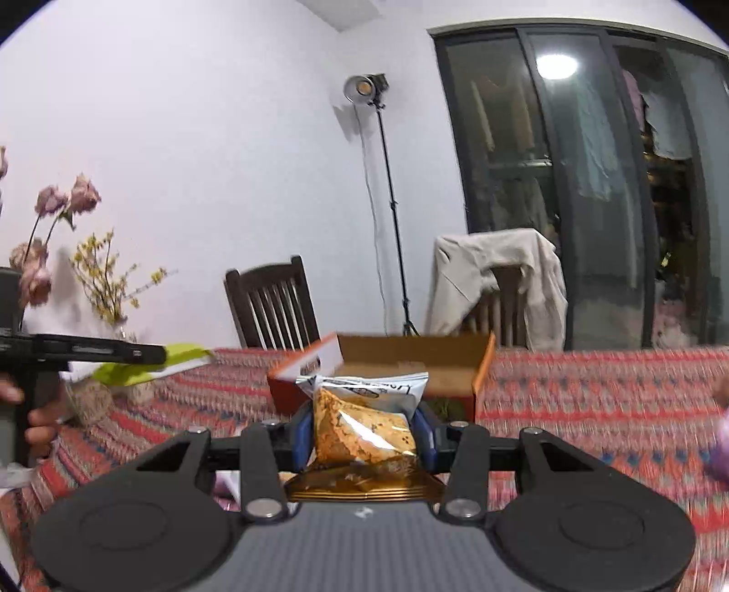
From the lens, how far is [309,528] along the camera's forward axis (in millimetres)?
50

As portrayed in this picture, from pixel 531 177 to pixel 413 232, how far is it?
0.808 meters

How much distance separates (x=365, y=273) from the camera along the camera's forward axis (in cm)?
183.8

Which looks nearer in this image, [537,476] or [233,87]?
[537,476]

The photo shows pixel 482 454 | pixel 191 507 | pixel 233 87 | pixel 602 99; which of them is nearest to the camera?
pixel 191 507

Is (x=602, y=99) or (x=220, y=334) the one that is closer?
(x=220, y=334)

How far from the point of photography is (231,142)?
39.93 inches

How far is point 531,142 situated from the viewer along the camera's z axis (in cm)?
161.6

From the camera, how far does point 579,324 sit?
1.805 meters

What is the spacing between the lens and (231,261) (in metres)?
1.051

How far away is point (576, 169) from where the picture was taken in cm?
154.7

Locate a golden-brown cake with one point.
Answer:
[365, 423]

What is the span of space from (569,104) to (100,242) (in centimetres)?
231.5

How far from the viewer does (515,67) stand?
4.801 feet

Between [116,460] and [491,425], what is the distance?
0.577m

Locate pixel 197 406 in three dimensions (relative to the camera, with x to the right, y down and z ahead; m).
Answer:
(-0.328, 0.152, 0.590)

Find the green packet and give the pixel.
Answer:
(122,374)

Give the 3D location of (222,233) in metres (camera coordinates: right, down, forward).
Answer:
(-0.472, -0.314, 1.012)

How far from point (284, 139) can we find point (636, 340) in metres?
2.271
